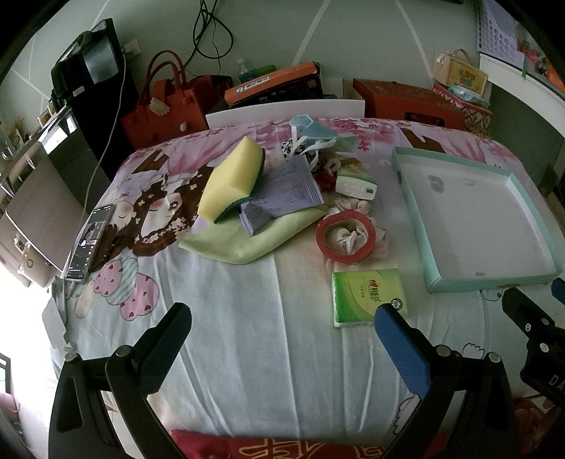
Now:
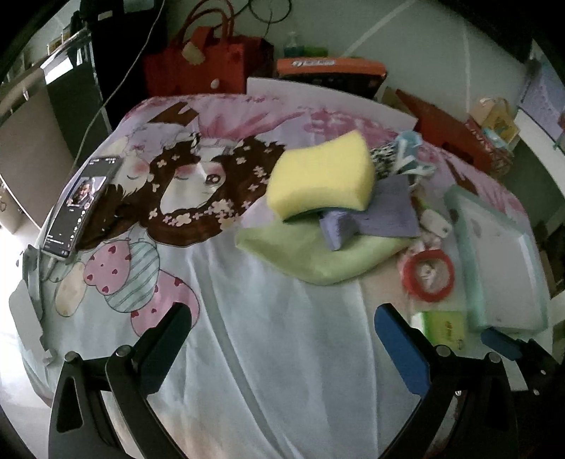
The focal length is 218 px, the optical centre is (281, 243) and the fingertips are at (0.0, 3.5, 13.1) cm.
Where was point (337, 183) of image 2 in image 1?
[223, 182]
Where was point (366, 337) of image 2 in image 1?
[278, 304]
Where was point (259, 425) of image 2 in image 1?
[191, 382]
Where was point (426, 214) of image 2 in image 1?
[341, 182]
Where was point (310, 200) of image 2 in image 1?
[221, 201]
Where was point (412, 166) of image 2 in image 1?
[308, 145]
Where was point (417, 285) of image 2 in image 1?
[330, 250]
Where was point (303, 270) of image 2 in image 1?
[225, 255]
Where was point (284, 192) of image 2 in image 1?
[205, 200]
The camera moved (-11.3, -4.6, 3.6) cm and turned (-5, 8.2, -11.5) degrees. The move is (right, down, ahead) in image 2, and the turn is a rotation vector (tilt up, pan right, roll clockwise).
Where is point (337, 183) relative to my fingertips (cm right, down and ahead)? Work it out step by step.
Match in image 1: (223, 182)
Lens distortion: small
Without the rotation = (223, 182) rotated by (5, -8.2, 11.5) degrees = (202, 143)
Shift in x = 202 - 337 = -135 px
Pixels from centre = 202 - 281 = -79 px
Depth = (focal length · move right - pixels from centre · move ahead) / shift = (218 · (-11.3) - (-79) · 3.6) / (-135) = (-2463.4 - (-284.4)) / (-135) = -2179 / (-135) = 16.1 cm
Right of the camera ≈ 4.3 cm
Down from the camera ≈ -4.6 cm
Offset = (right, down, depth) - fingertips = (4.3, -4.6, 16.1) - (0.0, 3.5, 13.1) = (4.3, -8.1, 3.0) cm
If I closed now, would that point be between the fingertips? no
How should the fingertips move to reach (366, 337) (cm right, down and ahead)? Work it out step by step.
Match in image 1: (278, 304)
Lens distortion: too large to triangulate
Estimated depth ≈ 16.3 cm
Right of the camera ≈ 7.3 cm
Down from the camera ≈ 8.1 cm
Offset = (right, down, depth) - fingertips = (7.3, 8.1, 16.3) - (0.0, 3.5, 13.1) = (7.3, 4.6, 3.2) cm
If I closed now, would that point be between the fingertips? no
